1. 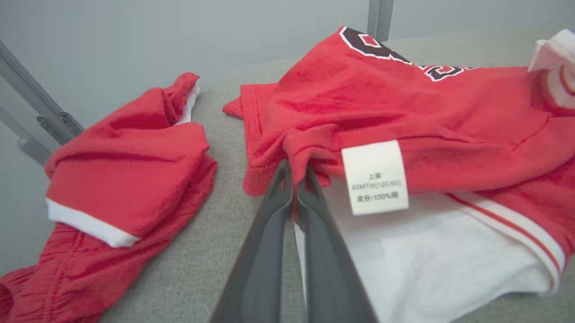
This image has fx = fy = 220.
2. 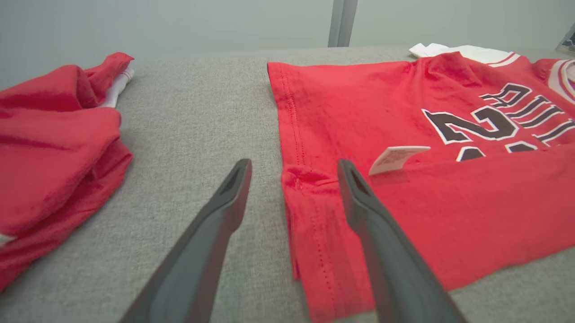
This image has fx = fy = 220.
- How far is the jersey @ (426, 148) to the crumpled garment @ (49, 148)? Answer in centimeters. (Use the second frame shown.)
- 24.0 cm
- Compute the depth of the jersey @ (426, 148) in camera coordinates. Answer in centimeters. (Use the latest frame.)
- 15.0 cm
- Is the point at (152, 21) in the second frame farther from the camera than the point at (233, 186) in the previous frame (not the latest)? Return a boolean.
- true
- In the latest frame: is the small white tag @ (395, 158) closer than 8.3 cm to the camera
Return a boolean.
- false
